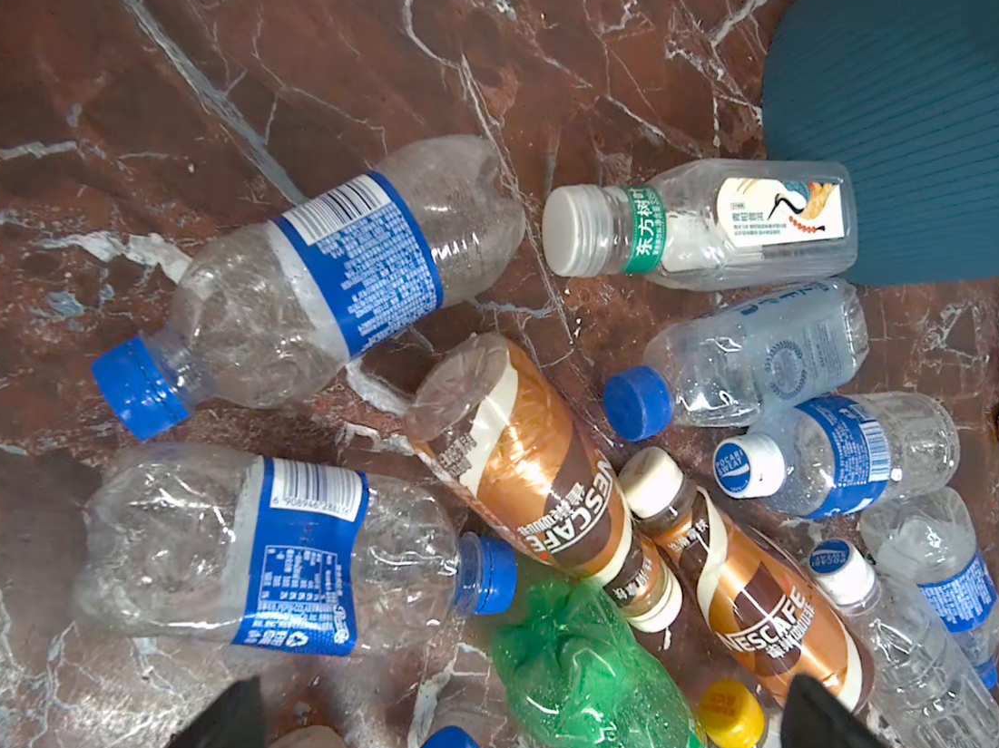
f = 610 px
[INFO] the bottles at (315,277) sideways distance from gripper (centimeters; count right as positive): -7
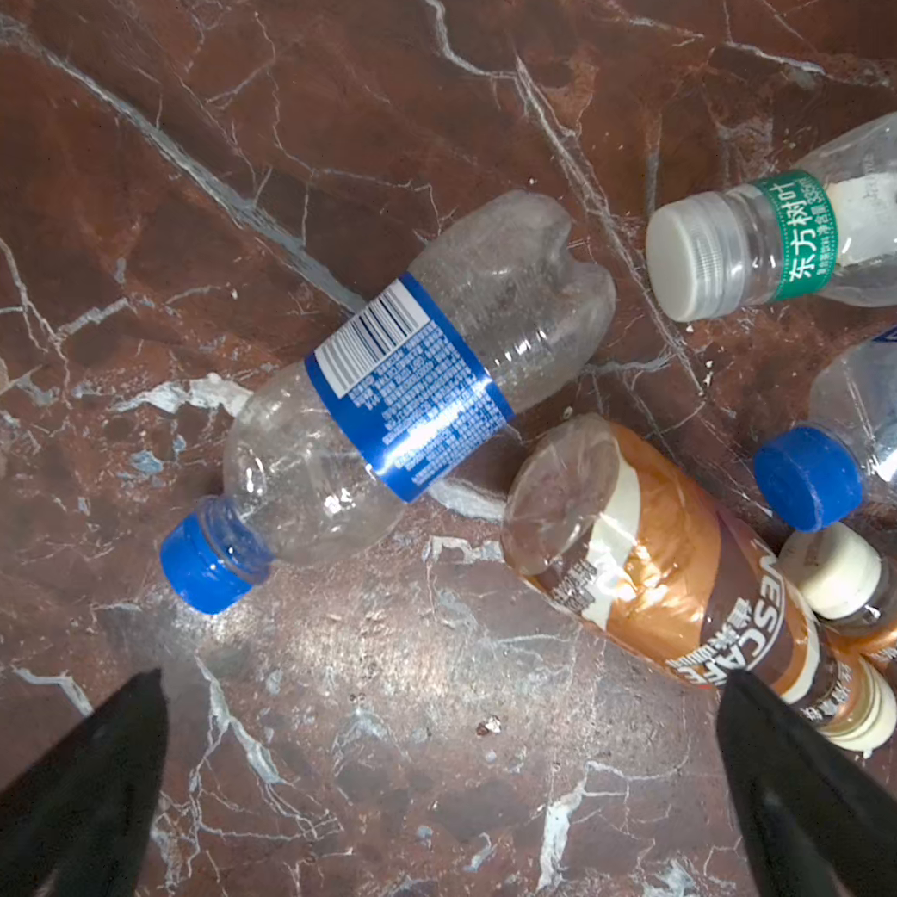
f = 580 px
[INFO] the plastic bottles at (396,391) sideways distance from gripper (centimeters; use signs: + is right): -1
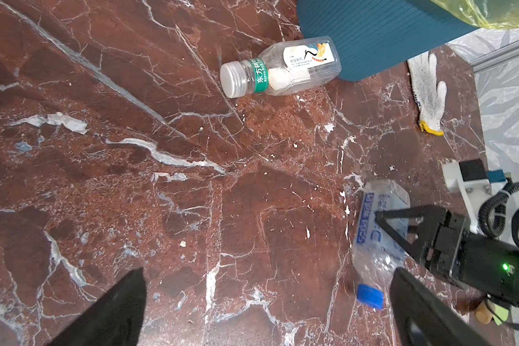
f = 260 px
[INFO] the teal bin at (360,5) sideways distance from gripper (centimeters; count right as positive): 13
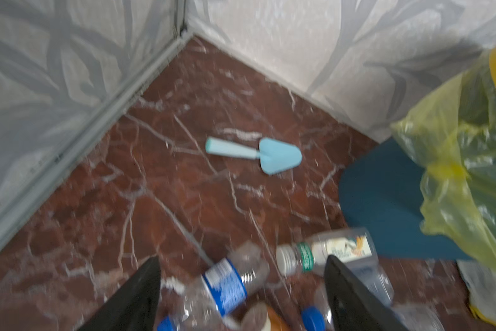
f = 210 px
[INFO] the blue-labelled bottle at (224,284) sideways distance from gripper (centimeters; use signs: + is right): -2
